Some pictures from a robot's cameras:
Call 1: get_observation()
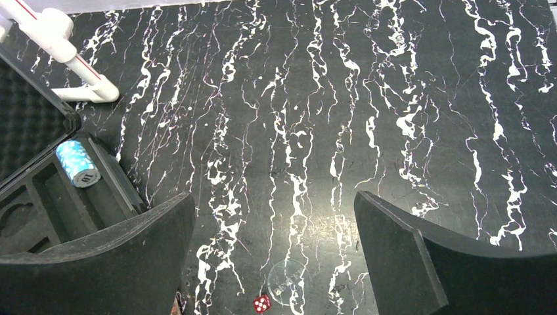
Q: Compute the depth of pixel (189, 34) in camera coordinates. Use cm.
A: Looks like 57 cm.
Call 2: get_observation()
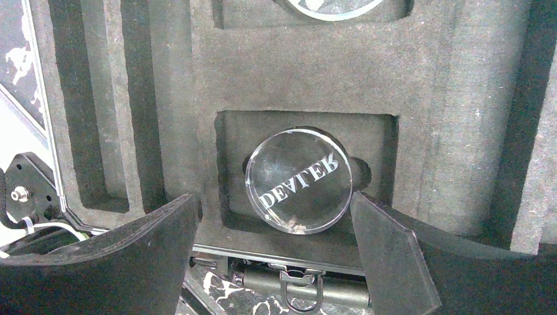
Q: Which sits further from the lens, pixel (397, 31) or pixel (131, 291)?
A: Pixel (397, 31), I'd say.
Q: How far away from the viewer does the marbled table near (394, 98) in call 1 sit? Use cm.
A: I'd say 45 cm.
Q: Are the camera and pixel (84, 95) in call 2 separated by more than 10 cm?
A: yes
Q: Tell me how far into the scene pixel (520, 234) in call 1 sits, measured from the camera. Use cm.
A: It's about 36 cm away.
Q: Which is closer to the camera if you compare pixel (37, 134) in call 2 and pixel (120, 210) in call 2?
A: Pixel (120, 210) in call 2, I think.
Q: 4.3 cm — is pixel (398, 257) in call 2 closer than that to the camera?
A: no
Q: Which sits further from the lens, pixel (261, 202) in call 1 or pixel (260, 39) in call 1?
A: Probably pixel (260, 39) in call 1.
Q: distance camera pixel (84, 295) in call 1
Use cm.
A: The camera is 6 cm from pixel (84, 295) in call 1.
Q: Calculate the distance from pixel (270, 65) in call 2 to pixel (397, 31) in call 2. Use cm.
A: Around 6 cm, point to point.
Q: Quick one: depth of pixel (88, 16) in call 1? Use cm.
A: It's about 64 cm away.
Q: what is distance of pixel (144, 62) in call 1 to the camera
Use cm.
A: Approximately 56 cm.
